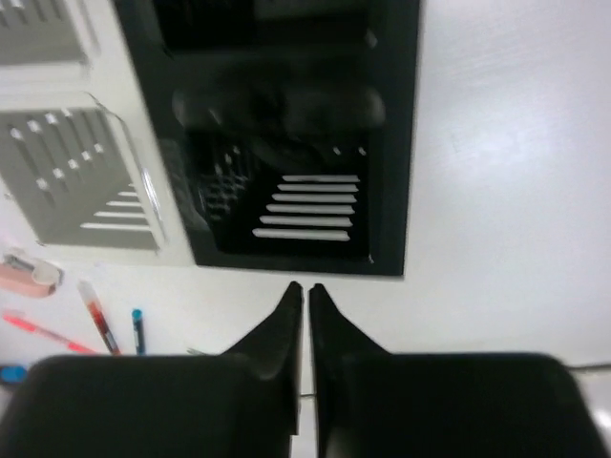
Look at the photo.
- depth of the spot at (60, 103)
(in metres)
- It's 0.155 m away.
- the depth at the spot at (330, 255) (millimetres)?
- Somewhere near 179 mm.
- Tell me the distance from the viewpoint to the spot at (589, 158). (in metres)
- Around 0.253 m.
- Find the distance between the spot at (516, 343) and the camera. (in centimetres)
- It's roughly 36.3 cm from the lens.
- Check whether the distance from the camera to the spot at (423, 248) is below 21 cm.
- nope
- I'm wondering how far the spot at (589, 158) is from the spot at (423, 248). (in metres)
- Looks like 0.132 m.
